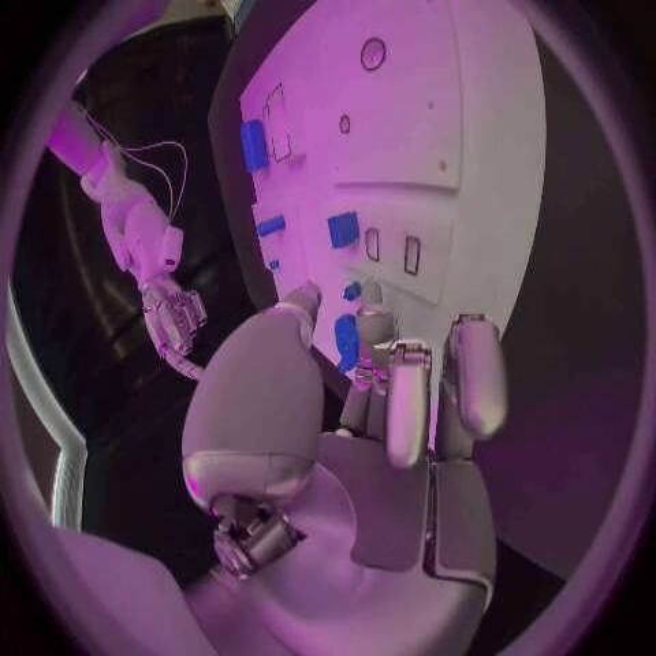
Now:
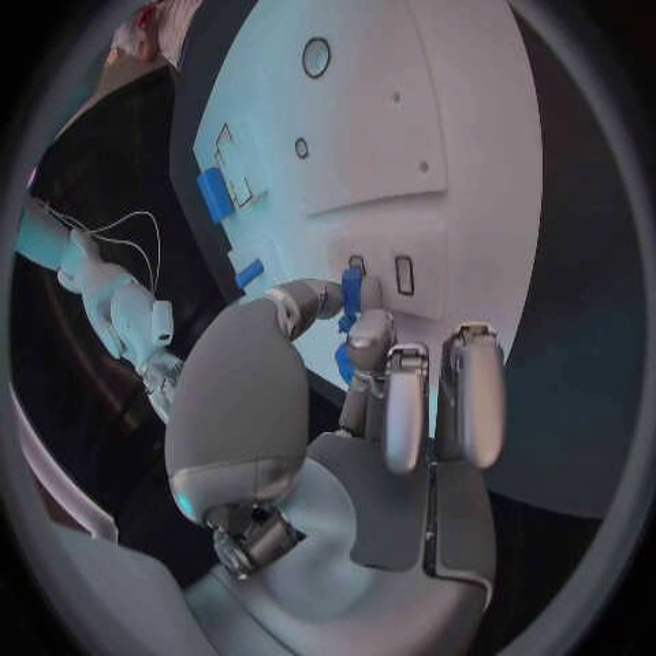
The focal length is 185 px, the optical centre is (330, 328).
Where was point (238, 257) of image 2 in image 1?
[262, 209]
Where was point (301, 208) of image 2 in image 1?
[332, 176]
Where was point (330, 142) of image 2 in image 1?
[369, 126]
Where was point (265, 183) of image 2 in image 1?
[305, 146]
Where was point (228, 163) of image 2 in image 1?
[274, 119]
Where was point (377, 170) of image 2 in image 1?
[404, 159]
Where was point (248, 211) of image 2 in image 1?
[282, 167]
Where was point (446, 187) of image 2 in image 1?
[458, 186]
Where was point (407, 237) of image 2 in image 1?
[420, 221]
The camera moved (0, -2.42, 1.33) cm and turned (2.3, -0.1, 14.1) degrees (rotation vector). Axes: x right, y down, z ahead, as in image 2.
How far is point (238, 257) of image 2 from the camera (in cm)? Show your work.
Same point in image 1: (262, 209)
Lens distortion: too large to triangulate
Depth ≈ 27.7 cm
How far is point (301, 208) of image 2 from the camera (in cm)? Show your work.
Same point in image 1: (332, 176)
Lens distortion: too large to triangulate
Depth ≈ 14.1 cm
